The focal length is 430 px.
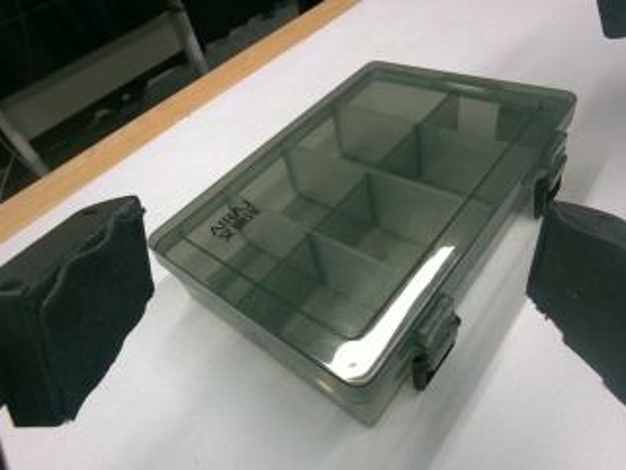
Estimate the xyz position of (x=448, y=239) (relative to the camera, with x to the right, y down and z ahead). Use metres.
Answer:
(0.056, 0.002, 0.174)

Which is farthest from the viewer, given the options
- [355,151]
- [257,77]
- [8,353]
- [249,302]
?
[257,77]

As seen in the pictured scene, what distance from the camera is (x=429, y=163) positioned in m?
0.25

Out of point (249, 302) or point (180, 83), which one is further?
point (180, 83)

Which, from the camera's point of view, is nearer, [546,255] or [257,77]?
[546,255]

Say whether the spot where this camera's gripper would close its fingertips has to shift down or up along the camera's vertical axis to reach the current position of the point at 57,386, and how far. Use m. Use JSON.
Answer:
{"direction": "down", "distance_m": 0.029}

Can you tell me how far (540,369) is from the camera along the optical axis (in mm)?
177

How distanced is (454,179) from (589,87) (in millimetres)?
158

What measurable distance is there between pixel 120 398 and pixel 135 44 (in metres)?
1.75

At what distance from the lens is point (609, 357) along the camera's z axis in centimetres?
7.7

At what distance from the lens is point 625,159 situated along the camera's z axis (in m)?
0.25

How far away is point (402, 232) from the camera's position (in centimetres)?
23.3

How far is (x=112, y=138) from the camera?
44.3 cm

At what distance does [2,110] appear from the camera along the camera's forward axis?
1392 millimetres

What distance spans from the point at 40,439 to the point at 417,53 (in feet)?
1.33

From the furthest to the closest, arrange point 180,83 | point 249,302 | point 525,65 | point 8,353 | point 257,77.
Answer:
point 180,83
point 257,77
point 525,65
point 249,302
point 8,353

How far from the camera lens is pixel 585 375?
0.564 ft

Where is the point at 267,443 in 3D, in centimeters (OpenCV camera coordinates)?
(-1.9, 8.7, 17.7)

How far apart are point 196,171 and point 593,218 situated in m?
0.29

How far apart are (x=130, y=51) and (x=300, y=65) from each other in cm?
148.5

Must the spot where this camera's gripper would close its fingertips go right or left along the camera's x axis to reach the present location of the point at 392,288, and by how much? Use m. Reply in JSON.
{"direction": "right", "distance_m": 0.027}

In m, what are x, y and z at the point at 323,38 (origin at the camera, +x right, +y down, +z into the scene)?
(0.012, -0.218, 0.470)

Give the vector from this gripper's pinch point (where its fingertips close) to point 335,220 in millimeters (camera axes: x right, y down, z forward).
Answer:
(7, -3, 104)

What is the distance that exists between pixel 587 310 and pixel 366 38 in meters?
0.43

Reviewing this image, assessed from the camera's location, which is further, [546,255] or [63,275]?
[546,255]

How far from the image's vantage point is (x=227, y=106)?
397 mm

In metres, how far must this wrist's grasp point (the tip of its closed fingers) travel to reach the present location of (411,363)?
0.09
